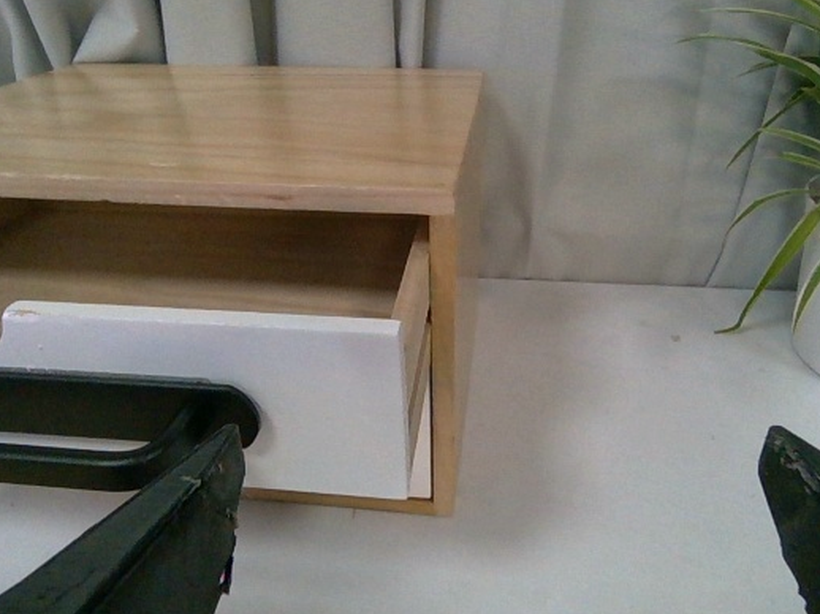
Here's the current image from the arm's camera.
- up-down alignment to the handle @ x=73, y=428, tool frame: 8.7 cm down
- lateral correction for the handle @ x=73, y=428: left
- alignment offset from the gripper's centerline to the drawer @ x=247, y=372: 7.3 cm to the left / 6.1 cm down
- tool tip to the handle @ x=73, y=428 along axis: 9.9 cm
